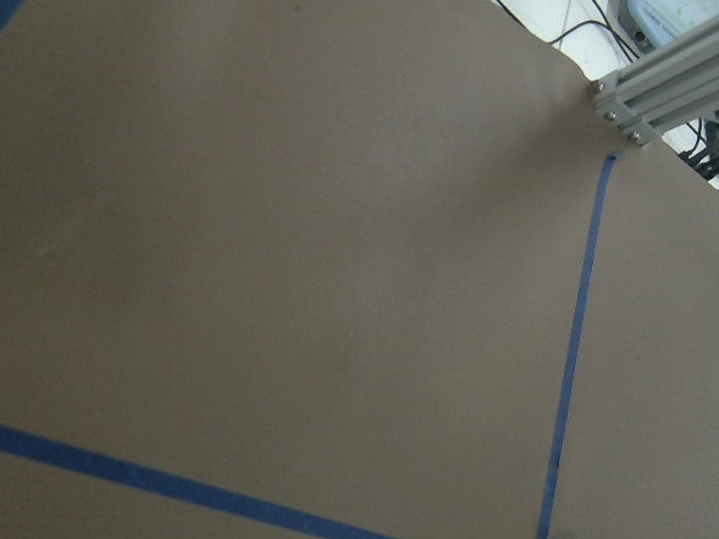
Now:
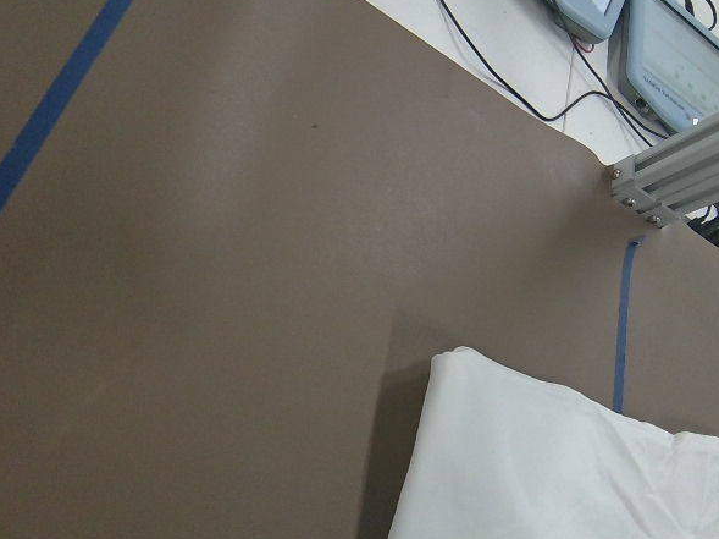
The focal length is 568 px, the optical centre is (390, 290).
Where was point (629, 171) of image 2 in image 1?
[612, 85]
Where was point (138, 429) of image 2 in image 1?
[117, 266]
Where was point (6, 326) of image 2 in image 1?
out of view
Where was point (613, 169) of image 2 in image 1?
[597, 84]
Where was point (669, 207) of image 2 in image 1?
[650, 123]
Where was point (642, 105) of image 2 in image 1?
[641, 39]
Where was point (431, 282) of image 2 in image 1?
[406, 170]
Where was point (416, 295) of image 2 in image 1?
[390, 180]
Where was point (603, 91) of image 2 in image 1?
[602, 21]
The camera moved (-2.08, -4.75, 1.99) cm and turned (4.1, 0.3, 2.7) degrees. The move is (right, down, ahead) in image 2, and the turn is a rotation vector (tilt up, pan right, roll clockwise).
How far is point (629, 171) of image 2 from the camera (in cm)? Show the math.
Match in image 1: (612, 85)
Lens distortion: small
Corrected for the turn = (612, 85) rotated by (-4.1, -0.3, -2.7) degrees = (595, 120)
Disparity in y = 120 - 171 = -51 px
Pixels from centre = 120 - 290 = -170 px
Depth = (focal length * move down - pixels from centre * move ahead) / disparity = (568 * (-4.75) - (-170) * 1.99) / (-51) = (-2698 - (-338.3)) / (-51) = -2359.7 / (-51) = 46.3 cm
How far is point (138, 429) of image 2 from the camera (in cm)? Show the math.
Match in image 1: (117, 266)
Lens distortion: small
Corrected for the turn = (117, 266) rotated by (-4.1, -0.3, -2.7) degrees = (113, 320)
Disparity in y = 320 - 429 = -109 px
Pixels from centre = 320 - 290 = 30 px
Depth = (focal length * move down - pixels from centre * move ahead) / disparity = (568 * (-4.75) - 30 * 1.99) / (-109) = (-2698 - 59.7) / (-109) = -2757.7 / (-109) = 25.3 cm
